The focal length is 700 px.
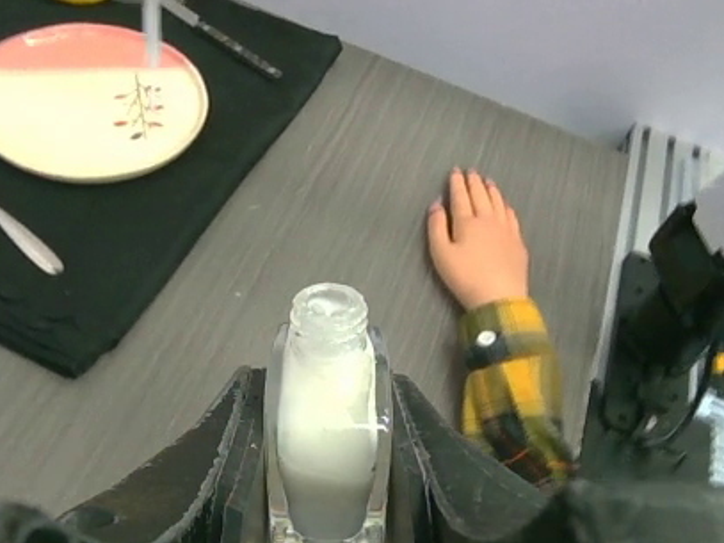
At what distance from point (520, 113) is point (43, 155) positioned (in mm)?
490

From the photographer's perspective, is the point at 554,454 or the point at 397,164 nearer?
the point at 554,454

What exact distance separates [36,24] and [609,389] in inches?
24.82

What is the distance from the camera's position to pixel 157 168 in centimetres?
60.0

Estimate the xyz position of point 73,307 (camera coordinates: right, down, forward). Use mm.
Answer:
(-210, 26, 501)

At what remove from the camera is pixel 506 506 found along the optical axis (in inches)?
3.05

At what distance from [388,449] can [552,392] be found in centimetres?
41.5

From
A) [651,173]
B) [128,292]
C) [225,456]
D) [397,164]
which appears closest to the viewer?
[225,456]

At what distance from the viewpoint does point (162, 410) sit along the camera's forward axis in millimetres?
478

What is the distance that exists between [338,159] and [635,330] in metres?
0.31

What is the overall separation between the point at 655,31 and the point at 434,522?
0.77 metres

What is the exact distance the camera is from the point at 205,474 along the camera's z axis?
0.291ft

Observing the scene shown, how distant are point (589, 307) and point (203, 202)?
0.35 metres

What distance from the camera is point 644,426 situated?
544 mm

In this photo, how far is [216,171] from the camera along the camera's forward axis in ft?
2.01

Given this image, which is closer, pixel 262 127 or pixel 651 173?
pixel 262 127

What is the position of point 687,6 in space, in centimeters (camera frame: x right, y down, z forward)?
(32.0, -26.1, 70.3)

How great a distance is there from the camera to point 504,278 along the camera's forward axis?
1.889 feet

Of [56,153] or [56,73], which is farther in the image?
[56,73]

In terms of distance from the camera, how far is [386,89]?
0.75 metres

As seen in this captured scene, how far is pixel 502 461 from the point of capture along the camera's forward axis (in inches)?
18.66

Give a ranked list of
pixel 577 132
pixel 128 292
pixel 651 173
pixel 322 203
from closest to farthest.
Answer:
pixel 128 292
pixel 322 203
pixel 651 173
pixel 577 132

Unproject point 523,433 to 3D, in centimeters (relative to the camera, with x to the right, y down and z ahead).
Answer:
(11.1, 11.1, 47.9)
